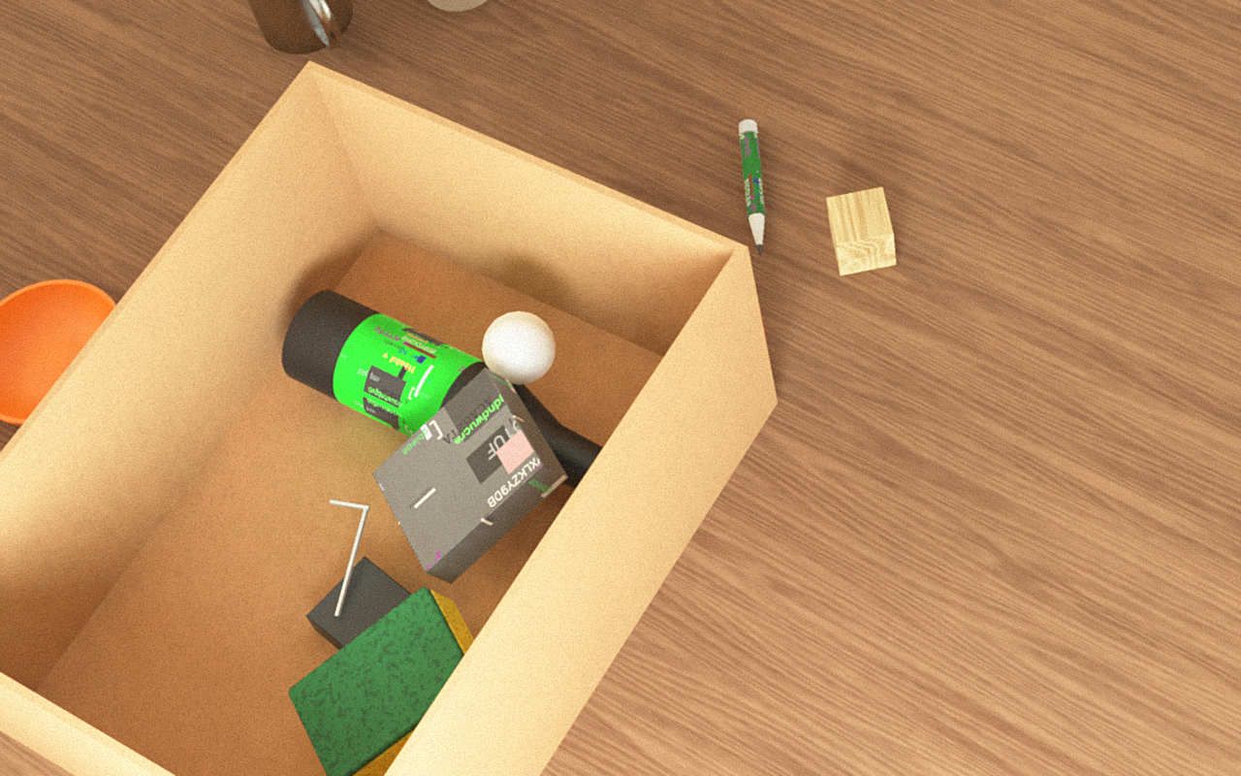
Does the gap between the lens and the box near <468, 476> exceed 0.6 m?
yes
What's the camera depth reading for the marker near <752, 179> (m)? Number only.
1.45
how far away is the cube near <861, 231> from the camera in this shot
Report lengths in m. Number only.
1.39
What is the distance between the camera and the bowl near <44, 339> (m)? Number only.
1.48
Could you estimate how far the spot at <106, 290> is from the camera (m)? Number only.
1.50
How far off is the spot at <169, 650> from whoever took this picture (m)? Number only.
1.35
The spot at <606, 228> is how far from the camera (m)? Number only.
1.30
